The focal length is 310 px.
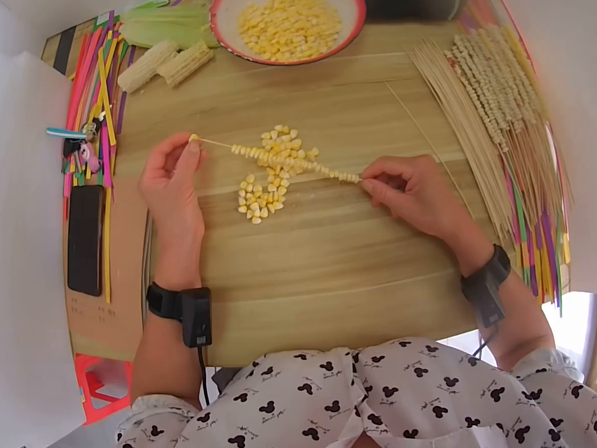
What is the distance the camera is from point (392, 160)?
328 millimetres

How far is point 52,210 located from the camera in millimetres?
354

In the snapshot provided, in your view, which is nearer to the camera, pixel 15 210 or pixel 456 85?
pixel 15 210

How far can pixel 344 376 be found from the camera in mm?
284

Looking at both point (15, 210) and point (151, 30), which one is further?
point (151, 30)

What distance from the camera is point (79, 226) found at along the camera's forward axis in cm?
37.1

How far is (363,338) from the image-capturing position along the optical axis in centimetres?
35.7

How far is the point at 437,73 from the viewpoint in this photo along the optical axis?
37.5cm

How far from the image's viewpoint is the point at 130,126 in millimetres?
392

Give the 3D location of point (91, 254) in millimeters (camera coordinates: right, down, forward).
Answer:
(-289, 50, 366)

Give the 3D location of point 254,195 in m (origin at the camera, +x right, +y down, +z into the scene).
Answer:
(-0.053, -0.035, 0.376)

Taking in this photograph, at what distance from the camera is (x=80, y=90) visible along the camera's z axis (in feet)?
1.235

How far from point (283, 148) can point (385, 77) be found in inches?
6.98

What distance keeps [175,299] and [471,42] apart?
53.7 cm

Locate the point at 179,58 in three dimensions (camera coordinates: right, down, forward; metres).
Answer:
(-0.164, -0.230, 0.365)

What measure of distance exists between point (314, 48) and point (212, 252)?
30.3 centimetres

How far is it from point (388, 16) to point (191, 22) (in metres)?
0.306

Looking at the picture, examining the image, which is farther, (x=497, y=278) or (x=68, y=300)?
(x=68, y=300)

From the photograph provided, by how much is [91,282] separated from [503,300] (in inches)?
20.94

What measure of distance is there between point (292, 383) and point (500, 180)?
0.367 meters

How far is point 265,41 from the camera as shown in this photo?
14.80 inches
